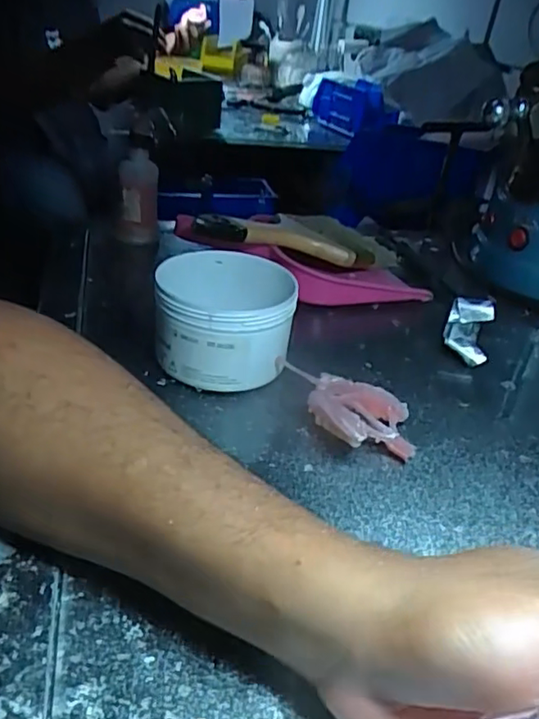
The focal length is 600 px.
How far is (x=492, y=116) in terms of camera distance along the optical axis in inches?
19.82

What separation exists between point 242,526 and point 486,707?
90 millimetres

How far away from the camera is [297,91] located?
1.411 meters

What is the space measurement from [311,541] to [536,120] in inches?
17.55

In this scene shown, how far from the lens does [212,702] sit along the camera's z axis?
217mm

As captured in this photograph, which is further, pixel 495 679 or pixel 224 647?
pixel 224 647

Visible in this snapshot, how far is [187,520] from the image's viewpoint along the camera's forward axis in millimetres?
212

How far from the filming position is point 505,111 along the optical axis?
0.499 m

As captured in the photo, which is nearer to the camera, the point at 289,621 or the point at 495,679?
the point at 495,679

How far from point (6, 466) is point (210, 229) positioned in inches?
10.87

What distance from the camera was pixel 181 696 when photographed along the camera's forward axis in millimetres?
217

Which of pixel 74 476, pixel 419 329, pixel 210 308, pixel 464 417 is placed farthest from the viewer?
pixel 419 329

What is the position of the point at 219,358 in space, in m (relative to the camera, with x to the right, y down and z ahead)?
(-0.031, 0.000, 0.370)

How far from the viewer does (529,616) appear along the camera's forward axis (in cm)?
17.1

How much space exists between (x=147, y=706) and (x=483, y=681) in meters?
0.119

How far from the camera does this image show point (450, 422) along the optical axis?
15.38 inches

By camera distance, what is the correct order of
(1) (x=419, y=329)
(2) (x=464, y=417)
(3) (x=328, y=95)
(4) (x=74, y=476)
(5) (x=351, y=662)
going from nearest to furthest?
(5) (x=351, y=662) → (4) (x=74, y=476) → (2) (x=464, y=417) → (1) (x=419, y=329) → (3) (x=328, y=95)

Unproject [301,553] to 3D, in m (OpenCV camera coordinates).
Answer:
(0.010, 0.065, 0.200)

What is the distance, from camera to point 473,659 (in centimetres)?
16.9

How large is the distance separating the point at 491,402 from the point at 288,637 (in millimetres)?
272

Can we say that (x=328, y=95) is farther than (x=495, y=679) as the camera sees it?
Yes

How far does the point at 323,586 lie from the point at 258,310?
0.193m

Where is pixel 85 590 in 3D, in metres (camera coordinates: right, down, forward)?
(-0.079, 0.099, 0.250)
